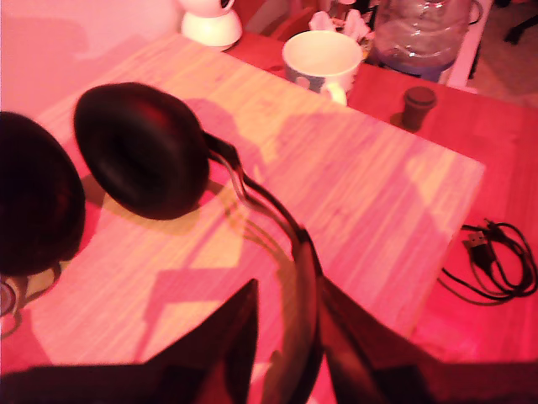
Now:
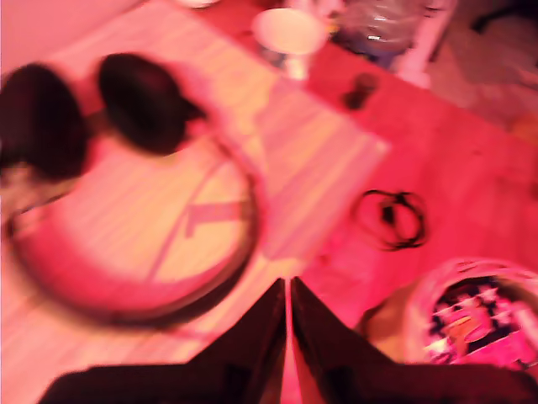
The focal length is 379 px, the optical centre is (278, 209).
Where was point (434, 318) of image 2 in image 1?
out of view
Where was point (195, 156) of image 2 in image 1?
[222, 211]
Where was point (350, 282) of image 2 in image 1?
[447, 353]
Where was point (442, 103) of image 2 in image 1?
[514, 110]
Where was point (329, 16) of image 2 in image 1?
[357, 42]
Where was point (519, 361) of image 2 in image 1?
out of view
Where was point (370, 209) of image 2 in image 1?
[455, 251]
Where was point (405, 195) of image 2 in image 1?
[500, 227]
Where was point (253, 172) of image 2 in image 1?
[303, 222]
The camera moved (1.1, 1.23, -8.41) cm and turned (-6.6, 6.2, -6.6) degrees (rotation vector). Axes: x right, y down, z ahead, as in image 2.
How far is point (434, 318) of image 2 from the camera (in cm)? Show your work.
Match in image 1: out of view, so can't triangulate
Depth by eye ≈ 29.9 cm
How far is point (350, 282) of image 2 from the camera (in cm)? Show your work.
Match in image 1: (447, 353)
Lens distortion: small
Corrected for the turn = (447, 353) rotated by (6.6, -6.2, 6.6) degrees = (381, 315)
Parallax in y = 315 − 282 = 33 px
Pixels from centre = 315 − 209 = 106 px
Depth = (focal length × move down − pixels from centre × move ahead) ÷ parallax = (379 × 1.23 − 106 × (-8.41)) ÷ 33 = (466.17 − (-891.46)) ÷ 33 = 1357.63 ÷ 33 = 41.1 cm
